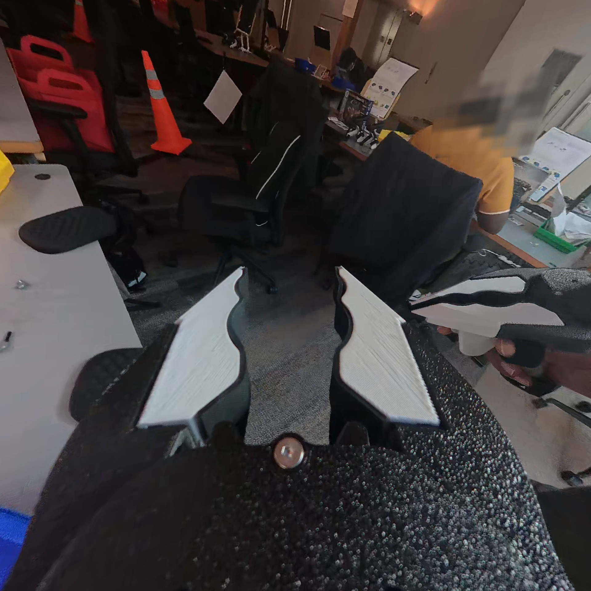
<question>Estimate how far from the lens the spot at pixel <266, 90> is. Measure in m. Just the number.</question>
<answer>1.58</answer>
<question>Estimate how far from the lens the spot at pixel <416, 33> is. Measure in m. Just the number.</question>
<answer>4.09</answer>
<question>Estimate how far from the lens the spot at pixel <510, 343> is. Measure in m. Just the number.</question>
<answer>0.20</answer>
<question>Estimate how far from the lens the spot at pixel <198, 42> is. Measure in m. Just the number.</question>
<answer>2.76</answer>
<question>Estimate how far from the lens the spot at pixel <75, 98> is. Measure in m. Just the number.</question>
<answer>1.08</answer>
<question>Estimate how far from the lens the spot at pixel <525, 192> is. Measure in m. Just the number.</question>
<answer>1.55</answer>
